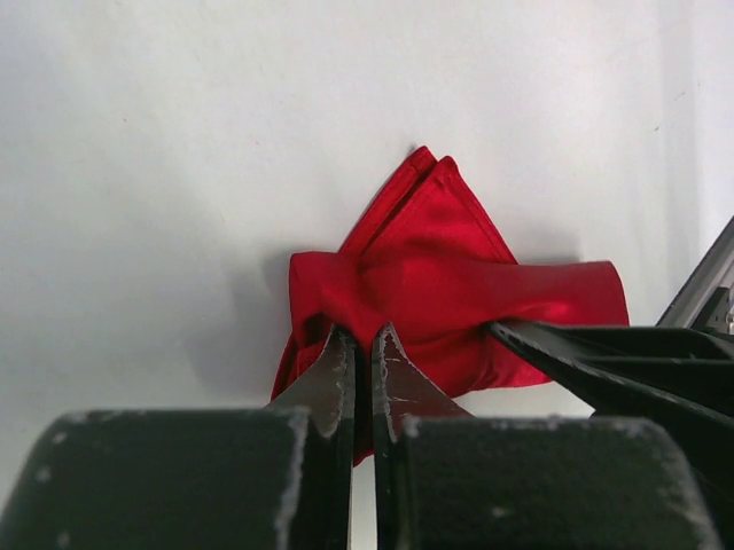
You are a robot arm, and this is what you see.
### Of the spot at (x=665, y=100) and the spot at (x=440, y=59), which sits deeper in the scene?
(A) the spot at (x=440, y=59) (B) the spot at (x=665, y=100)
(B) the spot at (x=665, y=100)

### I want the one farther from the camera, the spot at (x=29, y=346) or the napkin at pixel (x=447, y=275).
(A) the napkin at pixel (x=447, y=275) (B) the spot at (x=29, y=346)
(A) the napkin at pixel (x=447, y=275)

### How far away from the viewer does the spot at (x=510, y=238) sit?
(A) 233 mm (B) 405 mm
(A) 233 mm

### In this picture, how far from the camera is the spot at (x=118, y=144)?
(A) 166 mm (B) 237 mm (C) 82 mm (D) 117 mm
(D) 117 mm

### what is distance of the spot at (x=190, y=241) to the camera
(A) 73 mm (B) 131 mm
(B) 131 mm

### Has the spot at (x=361, y=323) got more than 60 mm of space between it and the camera?
(A) Yes (B) No
(A) Yes

